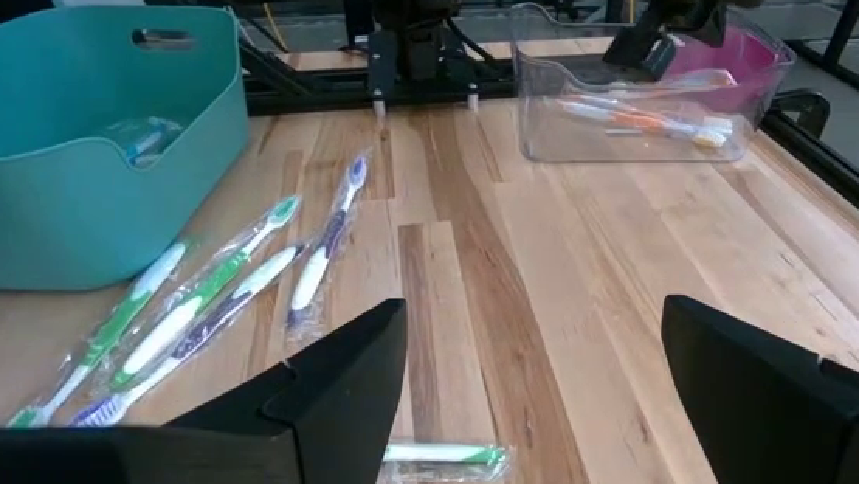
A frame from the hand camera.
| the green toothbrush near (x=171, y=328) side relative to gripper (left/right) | left |
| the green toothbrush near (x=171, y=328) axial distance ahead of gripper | 18.0 centimeters |
